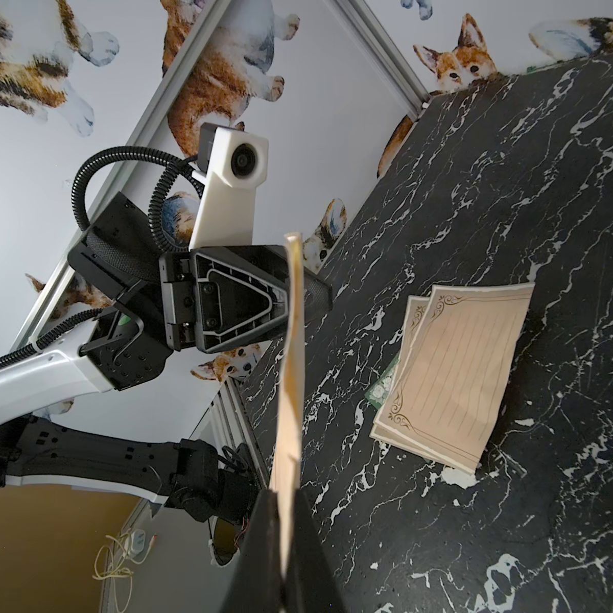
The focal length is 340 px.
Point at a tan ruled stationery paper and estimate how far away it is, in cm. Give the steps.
Position in the image: (440, 407)
Edge pixels: (425, 448), (492, 287)
Apparent span = √((492 - 425)² + (448 - 287)²) = 174 px
Actual span ≈ 18.4 cm
Depth = focal length × actual span / apparent span = 340 × 18.4 / 174 = 36.0 cm
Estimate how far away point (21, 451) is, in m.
0.400
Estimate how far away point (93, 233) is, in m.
0.255
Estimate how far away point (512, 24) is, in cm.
49.2
